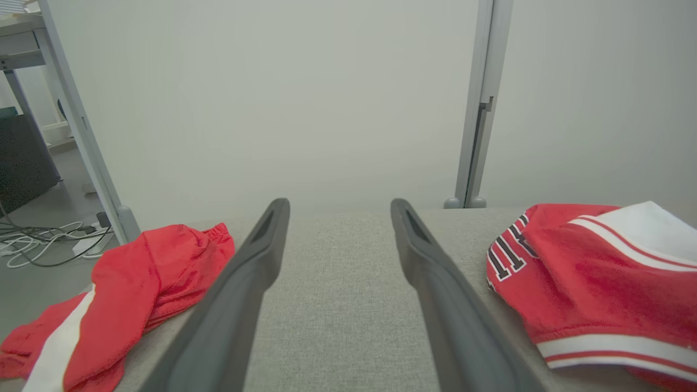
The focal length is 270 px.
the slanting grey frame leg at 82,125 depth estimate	70.1 cm.
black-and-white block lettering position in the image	509,252
